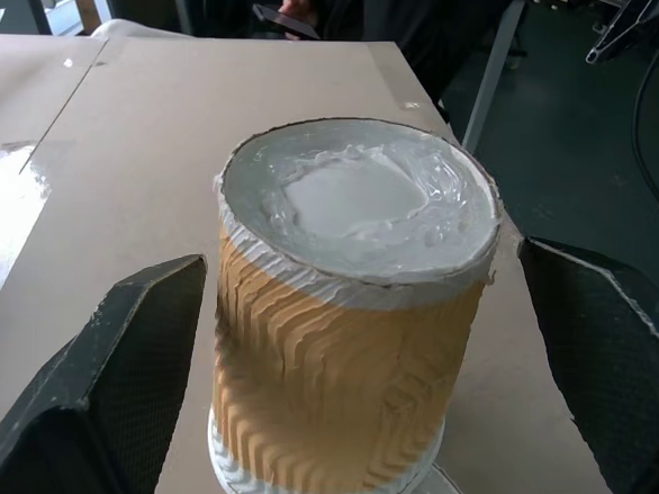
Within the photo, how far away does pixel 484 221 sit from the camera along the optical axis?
82 mm

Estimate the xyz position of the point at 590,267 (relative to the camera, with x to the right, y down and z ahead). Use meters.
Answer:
(0.044, 0.003, 0.074)

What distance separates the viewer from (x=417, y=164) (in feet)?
0.324

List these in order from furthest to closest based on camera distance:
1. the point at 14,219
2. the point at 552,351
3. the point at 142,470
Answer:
the point at 14,219, the point at 552,351, the point at 142,470

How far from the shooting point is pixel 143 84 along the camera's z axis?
1.589 ft

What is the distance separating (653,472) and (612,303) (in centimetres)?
2.4

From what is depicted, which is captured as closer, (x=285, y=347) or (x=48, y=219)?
(x=285, y=347)

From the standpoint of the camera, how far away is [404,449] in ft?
0.321

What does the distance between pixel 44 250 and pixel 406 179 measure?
0.289 meters

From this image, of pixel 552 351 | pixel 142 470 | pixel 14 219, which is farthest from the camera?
pixel 14 219

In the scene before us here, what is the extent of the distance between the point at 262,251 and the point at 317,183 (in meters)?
0.025

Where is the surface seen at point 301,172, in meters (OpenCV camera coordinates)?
(-0.006, -0.016, 0.094)

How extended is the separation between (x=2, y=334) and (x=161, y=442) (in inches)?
9.16

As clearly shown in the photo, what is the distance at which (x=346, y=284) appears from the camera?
0.221 feet

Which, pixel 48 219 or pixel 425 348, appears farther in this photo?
pixel 48 219

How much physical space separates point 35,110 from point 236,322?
0.468 meters

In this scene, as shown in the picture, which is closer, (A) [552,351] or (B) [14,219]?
(A) [552,351]

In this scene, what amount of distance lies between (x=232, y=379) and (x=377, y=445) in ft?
0.109

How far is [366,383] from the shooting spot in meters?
0.079

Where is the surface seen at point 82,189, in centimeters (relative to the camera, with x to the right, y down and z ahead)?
(-19.4, -4.5, 34.3)

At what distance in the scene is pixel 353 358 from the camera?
0.076 metres

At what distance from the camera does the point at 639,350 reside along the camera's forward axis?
6.3cm

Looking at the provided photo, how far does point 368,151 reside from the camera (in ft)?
0.339
